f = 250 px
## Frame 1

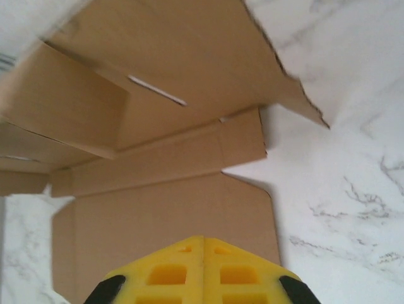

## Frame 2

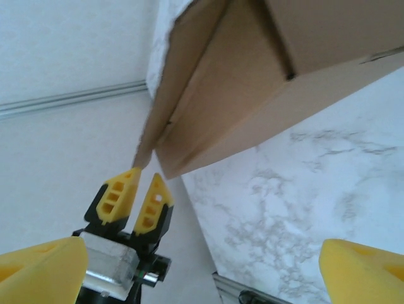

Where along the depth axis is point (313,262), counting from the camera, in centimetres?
About 36.0 cm.

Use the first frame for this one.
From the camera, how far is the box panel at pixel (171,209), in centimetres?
About 26.6 cm.

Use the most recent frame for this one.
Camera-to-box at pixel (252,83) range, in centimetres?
About 12.9 cm.

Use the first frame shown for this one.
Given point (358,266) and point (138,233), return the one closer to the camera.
Point (358,266).

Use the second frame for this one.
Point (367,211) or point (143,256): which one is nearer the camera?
Point (143,256).

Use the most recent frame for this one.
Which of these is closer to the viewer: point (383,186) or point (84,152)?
Point (383,186).

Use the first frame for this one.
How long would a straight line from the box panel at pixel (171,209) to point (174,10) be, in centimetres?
About 20.3 cm.

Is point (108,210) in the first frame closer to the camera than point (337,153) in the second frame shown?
No.

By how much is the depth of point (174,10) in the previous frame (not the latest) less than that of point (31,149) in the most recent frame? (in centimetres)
67.7 cm.

